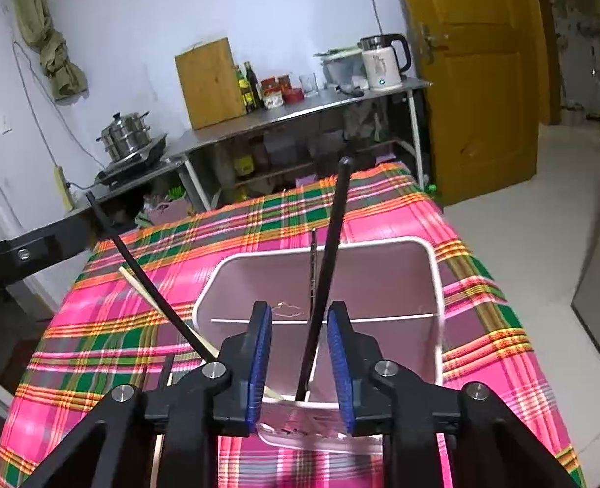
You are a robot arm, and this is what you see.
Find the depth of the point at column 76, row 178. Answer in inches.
About 51.7 in.
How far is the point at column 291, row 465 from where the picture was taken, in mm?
About 205 mm.
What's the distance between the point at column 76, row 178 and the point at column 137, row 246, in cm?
About 117.9 cm.
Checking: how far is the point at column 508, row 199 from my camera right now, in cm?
About 145.5 cm.
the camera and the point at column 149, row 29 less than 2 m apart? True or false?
True.
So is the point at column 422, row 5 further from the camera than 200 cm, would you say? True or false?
False.
